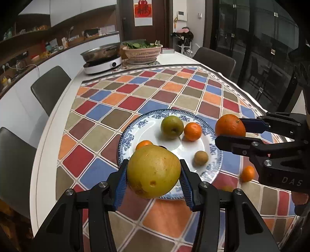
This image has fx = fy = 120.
Find the distance between the green pear seen at (172, 126) and the camera. -> 0.230 m.
Check whether the green pear seen at (172, 126) measures more than 0.06 m from side to side. -> Nope.
